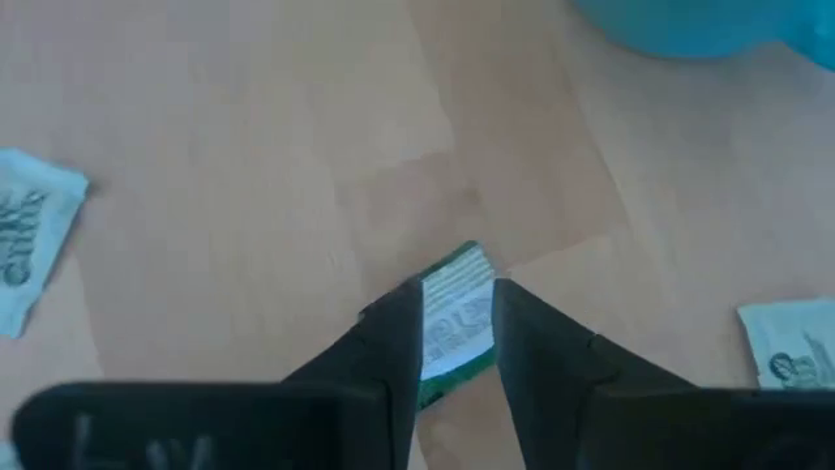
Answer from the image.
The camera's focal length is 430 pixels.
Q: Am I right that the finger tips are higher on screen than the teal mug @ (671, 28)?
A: No.
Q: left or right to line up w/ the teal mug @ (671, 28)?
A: The answer is right.
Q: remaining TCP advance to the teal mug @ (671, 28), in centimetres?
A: 6.0 centimetres along the approach axis.
